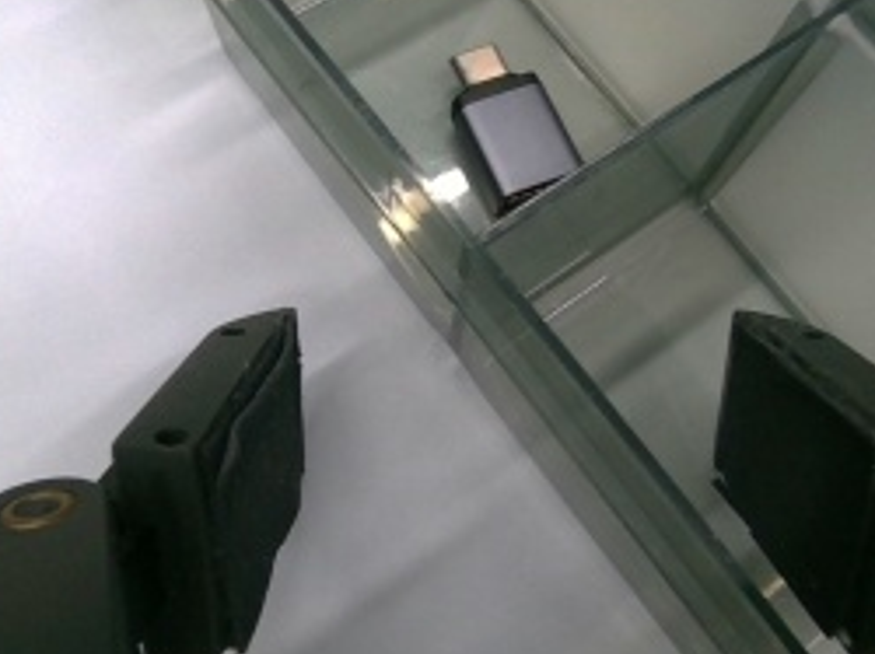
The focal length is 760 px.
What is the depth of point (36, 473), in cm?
10.3
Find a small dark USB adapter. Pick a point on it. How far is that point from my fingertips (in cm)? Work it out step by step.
Where the fingertips would meet: pixel (534, 410), depth ~ 11.2 cm
Small dark USB adapter: pixel (519, 148), depth ~ 11.1 cm
Ahead = object depth - fingertip depth = 11.1 - 11.2 = -0.1 cm
Right of the fingertips ~ -0.2 cm
Down from the fingertips ~ -3.8 cm
Total distance = sqrt(ahead**2 + right**2 + down**2) = sqrt((-0.1)**2 + (-0.2)**2 + (-3.8)**2) = 3.8 cm
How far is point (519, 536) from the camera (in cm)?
10.5
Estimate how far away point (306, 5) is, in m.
0.123
